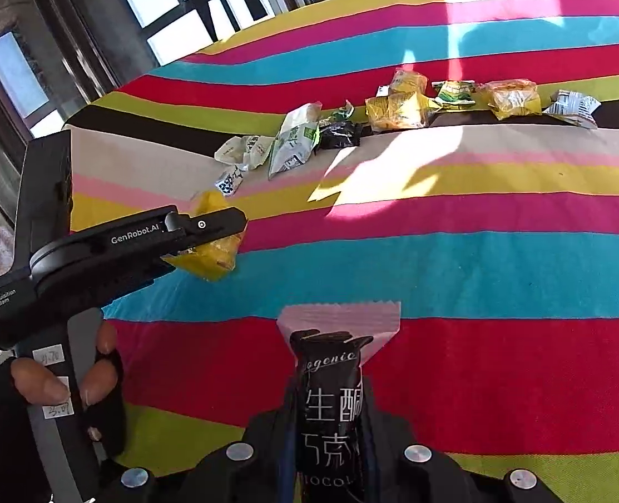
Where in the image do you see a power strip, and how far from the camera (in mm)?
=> not visible
How far away from the viewer does the point at [143, 490] sit? Measure in mm.
=> 56 millimeters
For this image, is the black chocolate bar less than 110 millimeters away from the camera? True or false?
=> true
quick q: the point at [183, 165] farther from cam than the striped cloth located at [551, 279]? True or false?
=> true
Range to the point at [262, 188]? Measure in mm.
=> 344 millimeters
